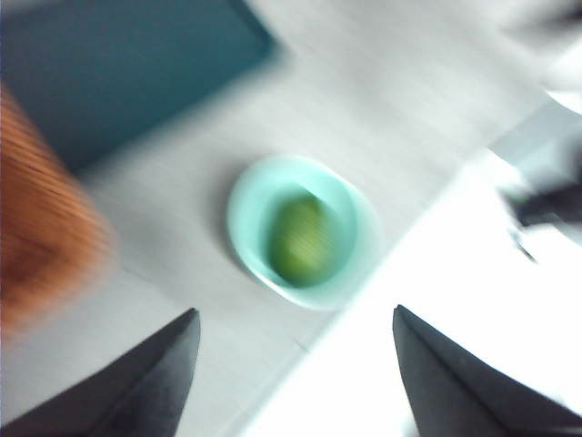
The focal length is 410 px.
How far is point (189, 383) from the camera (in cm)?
11.3
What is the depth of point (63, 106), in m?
0.338
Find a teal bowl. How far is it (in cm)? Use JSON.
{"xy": [338, 195], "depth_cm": 38.2}
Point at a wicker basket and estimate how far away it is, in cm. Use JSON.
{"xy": [55, 245], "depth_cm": 29.1}
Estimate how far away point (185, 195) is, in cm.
36.0
